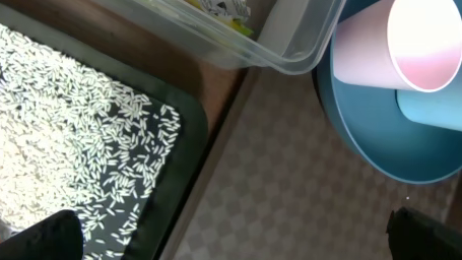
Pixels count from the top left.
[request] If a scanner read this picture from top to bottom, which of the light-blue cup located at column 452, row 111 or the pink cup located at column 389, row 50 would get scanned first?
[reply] The pink cup.
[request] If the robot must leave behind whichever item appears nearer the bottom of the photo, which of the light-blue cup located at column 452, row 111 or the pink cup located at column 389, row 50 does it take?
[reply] The pink cup.
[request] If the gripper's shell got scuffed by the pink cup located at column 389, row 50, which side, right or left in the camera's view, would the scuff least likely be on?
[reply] Left.
